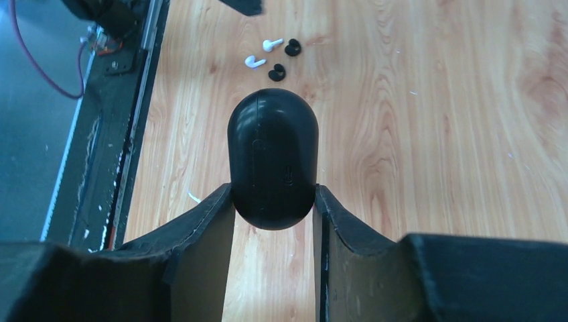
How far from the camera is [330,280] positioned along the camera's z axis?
0.09 m

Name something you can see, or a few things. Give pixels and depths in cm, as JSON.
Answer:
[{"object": "white earbuds", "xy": [254, 64], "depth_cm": 44.2}, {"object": "black charging case", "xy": [272, 157], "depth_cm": 12.0}]

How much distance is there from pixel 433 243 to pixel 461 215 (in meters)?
0.33

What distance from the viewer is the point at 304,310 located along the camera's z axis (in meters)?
0.33

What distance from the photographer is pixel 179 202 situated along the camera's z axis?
41.5cm

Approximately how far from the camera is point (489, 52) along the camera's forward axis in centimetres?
35.0

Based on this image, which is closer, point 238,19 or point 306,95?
point 306,95

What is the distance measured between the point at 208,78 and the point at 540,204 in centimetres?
45.7

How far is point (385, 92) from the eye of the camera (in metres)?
0.37

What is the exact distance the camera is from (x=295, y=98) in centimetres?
11.6

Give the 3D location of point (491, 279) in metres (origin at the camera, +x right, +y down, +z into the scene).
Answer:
(0.023, 0.013, 0.030)

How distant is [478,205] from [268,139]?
295mm

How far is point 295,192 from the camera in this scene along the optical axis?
0.13 meters

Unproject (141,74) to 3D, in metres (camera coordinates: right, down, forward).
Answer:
(-0.254, -0.154, 0.520)

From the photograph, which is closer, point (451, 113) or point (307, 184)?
point (307, 184)

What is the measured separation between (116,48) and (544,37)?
660mm

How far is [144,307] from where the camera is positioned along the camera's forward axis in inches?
2.34

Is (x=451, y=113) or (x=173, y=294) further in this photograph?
(x=451, y=113)
